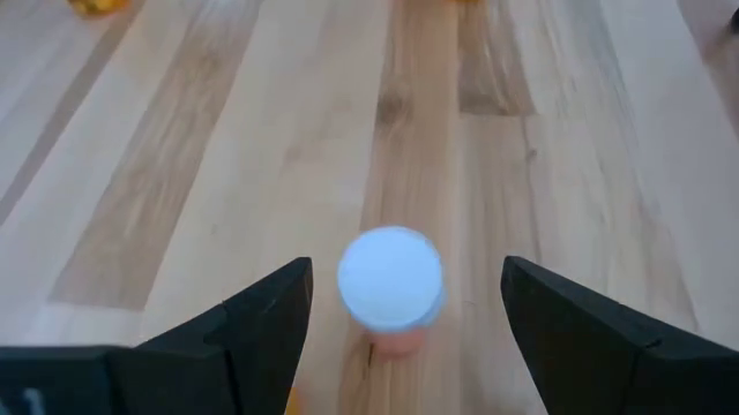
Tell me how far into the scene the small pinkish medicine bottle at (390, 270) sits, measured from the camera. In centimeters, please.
9cm
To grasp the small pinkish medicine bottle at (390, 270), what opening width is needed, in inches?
1in
